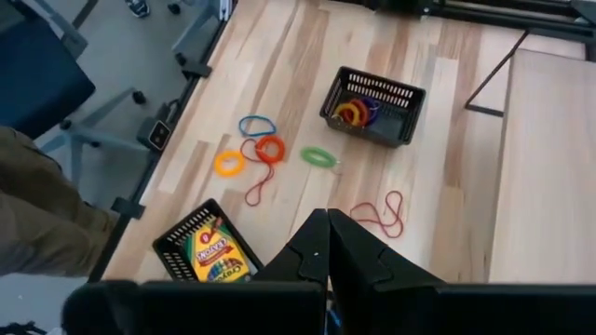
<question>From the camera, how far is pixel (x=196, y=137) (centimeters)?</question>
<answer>56.8 cm</answer>
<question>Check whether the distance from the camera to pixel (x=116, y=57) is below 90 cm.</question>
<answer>no</answer>
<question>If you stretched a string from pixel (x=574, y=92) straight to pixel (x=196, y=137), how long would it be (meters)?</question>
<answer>0.578 m</answer>
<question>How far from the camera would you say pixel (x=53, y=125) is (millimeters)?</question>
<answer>1048 mm</answer>
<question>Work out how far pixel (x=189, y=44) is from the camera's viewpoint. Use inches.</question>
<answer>66.6 in</answer>
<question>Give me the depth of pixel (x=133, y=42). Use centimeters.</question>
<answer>173.3 cm</answer>
